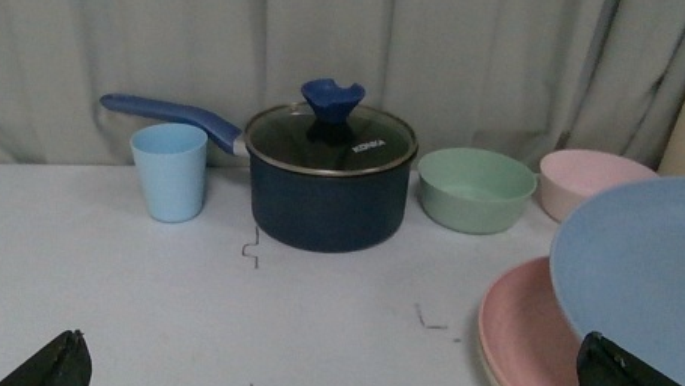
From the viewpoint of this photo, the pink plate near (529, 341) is 45 cm away.
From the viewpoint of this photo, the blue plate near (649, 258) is 42 cm away.
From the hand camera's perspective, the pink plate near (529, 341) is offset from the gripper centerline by 24 cm down.
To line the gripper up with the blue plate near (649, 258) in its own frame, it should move 26 cm to the right and 17 cm down.
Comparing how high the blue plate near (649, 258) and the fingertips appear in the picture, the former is higher.
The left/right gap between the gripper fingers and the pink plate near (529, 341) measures 19 cm to the right.
